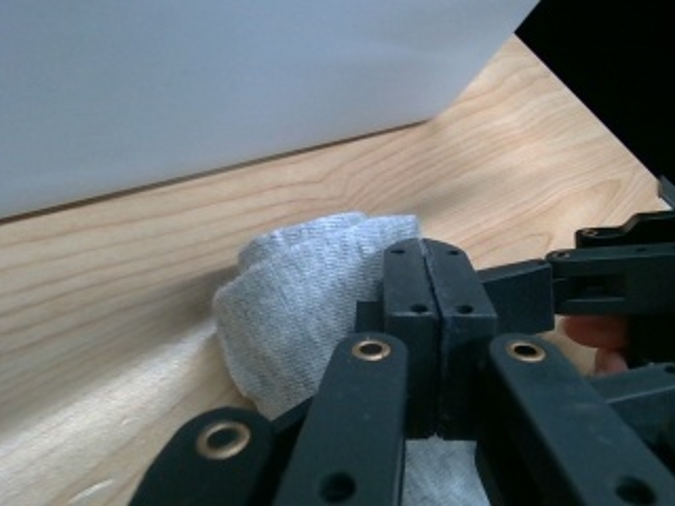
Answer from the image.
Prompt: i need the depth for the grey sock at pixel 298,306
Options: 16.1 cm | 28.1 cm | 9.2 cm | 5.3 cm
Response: 9.2 cm

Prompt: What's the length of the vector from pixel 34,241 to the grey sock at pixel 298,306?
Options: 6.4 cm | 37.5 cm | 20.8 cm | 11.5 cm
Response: 6.4 cm

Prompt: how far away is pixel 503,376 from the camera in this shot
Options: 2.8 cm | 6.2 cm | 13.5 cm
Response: 6.2 cm

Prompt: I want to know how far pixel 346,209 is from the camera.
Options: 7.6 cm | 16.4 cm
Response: 16.4 cm

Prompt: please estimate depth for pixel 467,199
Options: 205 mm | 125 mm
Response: 205 mm

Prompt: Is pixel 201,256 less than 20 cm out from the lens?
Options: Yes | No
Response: Yes

